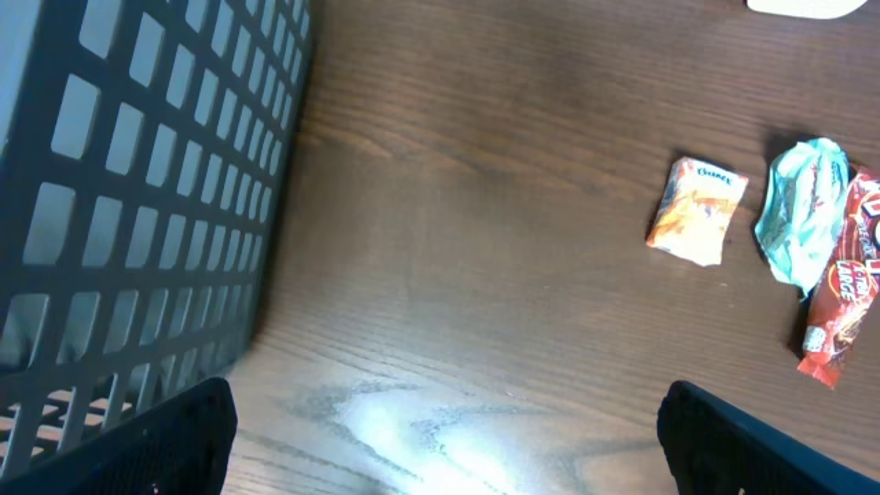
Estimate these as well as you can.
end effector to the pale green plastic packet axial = 23.4 centimeters
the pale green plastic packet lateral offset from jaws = 26.7 centimeters to the right
